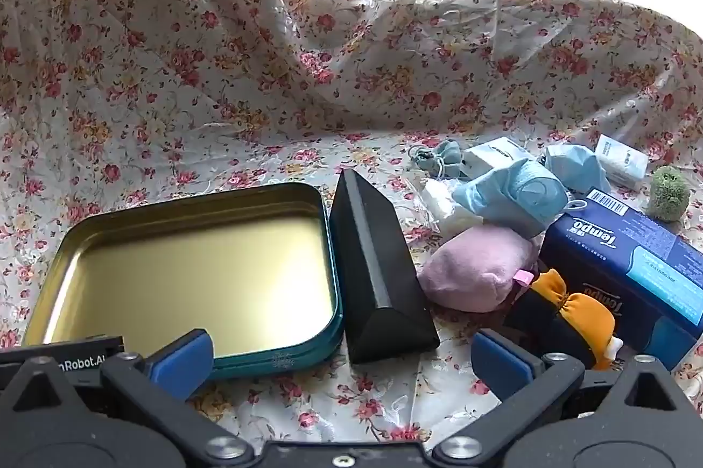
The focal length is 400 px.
Between the pink pouch and the gold-lined metal tin, the lens is nearest to the pink pouch.
The width of the pink pouch is 3 inches.
Of the green scrubber and the blue face mask @ <522, 197>, the camera is closer to the blue face mask.
Seen from the camera, the tissue pack lies at a depth of 10 inches.
